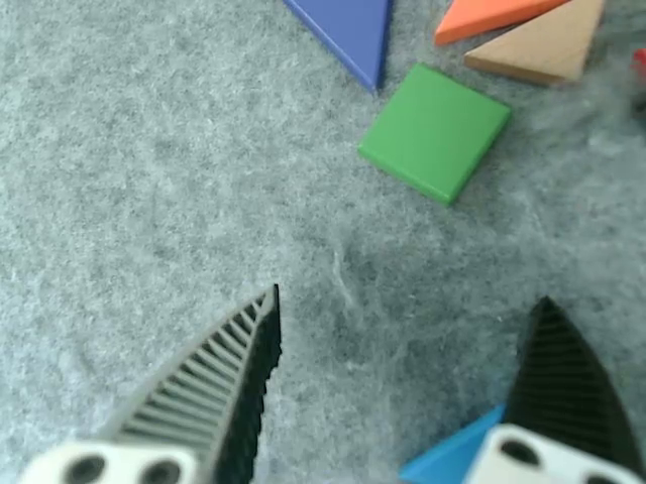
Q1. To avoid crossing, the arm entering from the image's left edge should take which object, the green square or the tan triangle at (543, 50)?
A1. The green square.

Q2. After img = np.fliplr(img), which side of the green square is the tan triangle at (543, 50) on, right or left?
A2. Left.

